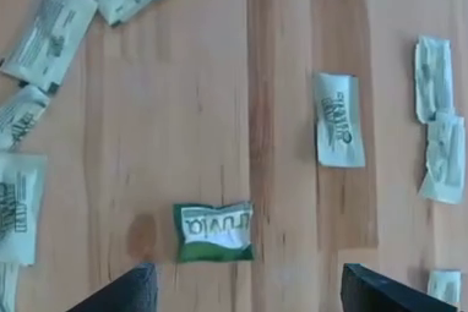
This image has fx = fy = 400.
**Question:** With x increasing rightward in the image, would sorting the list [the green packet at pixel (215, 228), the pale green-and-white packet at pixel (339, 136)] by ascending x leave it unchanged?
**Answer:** yes

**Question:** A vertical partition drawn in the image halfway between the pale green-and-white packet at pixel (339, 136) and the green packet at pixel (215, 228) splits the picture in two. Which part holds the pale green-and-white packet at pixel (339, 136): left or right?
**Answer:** right

